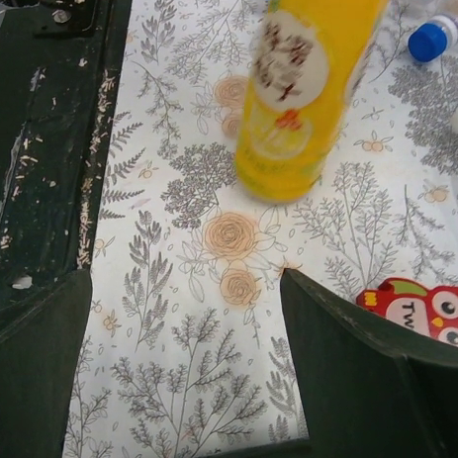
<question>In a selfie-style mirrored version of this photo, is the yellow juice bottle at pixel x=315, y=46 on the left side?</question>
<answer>Yes</answer>
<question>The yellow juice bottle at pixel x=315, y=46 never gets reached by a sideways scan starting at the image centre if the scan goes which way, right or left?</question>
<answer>Left</answer>
